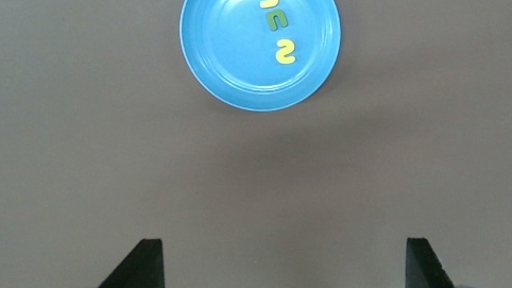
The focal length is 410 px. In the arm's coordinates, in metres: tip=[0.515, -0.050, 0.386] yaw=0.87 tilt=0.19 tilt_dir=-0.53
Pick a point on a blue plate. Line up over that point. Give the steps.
Blue plate: at (260, 19)
Spot straight below the gripper: (294, 59)
Error right in the image ≈ -0.041 m
Error up in the image ≈ 0.052 m
Image right, in the arm's axes = (cos(yaw), sin(yaw)) = (cos(0.87), sin(0.87)) = (0.645, 0.764)
Image up, in the arm's axes = (-sin(yaw), cos(yaw)) = (-0.764, 0.645)
Move = error right × image right + error up × image up = -0.041 × (0.645, 0.764) + 0.052 × (-0.764, 0.645) = (-0.066, 0.002) m
New position = tip + move = (0.515, -0.050) + (-0.066, 0.002) = (0.449, -0.048) m
Length of the move = √((-0.066)² + 0.002²) = 0.066 m
Already lined up (within 0.02 m)? 0.066 ≥ 0.02, so no
